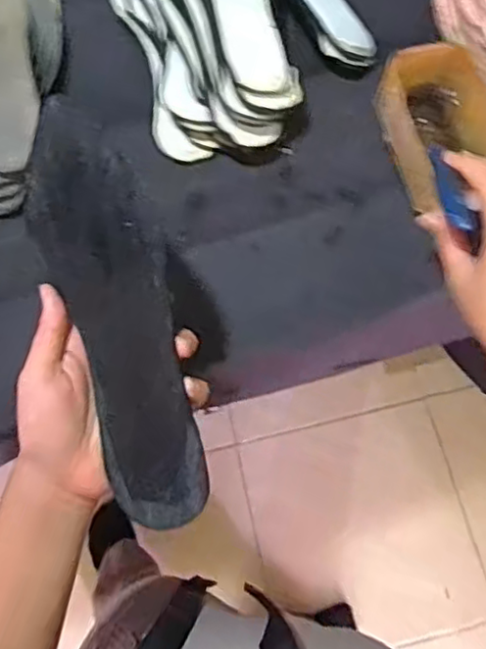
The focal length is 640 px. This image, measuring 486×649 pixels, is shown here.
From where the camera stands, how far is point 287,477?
4.451ft

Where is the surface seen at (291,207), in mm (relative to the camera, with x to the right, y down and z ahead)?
(41, -100, 536)

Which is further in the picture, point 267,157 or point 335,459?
point 335,459

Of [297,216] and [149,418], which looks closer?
[149,418]

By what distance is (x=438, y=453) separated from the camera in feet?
4.380

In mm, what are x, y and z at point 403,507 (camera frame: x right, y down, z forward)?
(313, 348, 1338)

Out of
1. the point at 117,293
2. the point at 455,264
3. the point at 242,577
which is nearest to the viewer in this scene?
the point at 117,293

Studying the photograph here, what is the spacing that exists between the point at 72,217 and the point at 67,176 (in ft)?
0.079

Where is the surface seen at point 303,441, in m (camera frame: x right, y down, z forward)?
(0.121, 0.228, 1.354)

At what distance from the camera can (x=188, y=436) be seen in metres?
0.374

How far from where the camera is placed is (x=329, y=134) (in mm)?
544

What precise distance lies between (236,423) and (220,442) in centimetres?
5.0

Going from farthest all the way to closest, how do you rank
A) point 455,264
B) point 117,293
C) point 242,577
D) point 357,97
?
point 242,577, point 357,97, point 455,264, point 117,293

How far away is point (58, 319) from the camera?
1.232 feet

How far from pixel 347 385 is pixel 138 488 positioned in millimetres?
984

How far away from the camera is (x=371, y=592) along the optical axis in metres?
1.322

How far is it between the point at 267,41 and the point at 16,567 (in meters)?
0.415

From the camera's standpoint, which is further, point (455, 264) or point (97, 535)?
point (97, 535)

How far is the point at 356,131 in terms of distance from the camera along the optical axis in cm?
54.8

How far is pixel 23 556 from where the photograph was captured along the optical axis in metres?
0.393

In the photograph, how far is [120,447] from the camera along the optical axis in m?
0.385

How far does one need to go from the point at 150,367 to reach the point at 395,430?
3.419 ft

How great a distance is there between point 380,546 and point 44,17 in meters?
1.140
